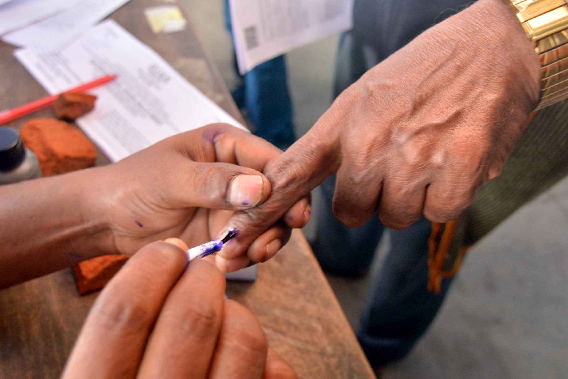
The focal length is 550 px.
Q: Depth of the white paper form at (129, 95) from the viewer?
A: 46 cm from the camera.
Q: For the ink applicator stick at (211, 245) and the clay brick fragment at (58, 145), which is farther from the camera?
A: The farther one is the clay brick fragment.
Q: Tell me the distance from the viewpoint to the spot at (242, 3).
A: Close to 51 cm.
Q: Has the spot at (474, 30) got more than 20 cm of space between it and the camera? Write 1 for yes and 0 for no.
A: 1
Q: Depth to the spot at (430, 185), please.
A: Looks like 33 cm.
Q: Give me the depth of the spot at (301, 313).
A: Maybe 35 cm.
